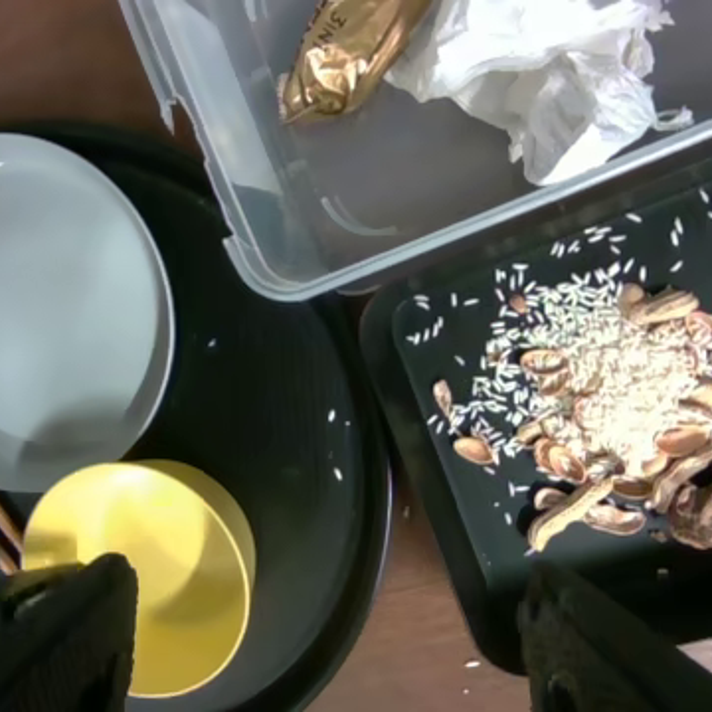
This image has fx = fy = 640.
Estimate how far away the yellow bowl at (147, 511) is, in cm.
31.1
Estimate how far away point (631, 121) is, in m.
0.243
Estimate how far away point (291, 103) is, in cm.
29.1
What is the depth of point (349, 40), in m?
0.278
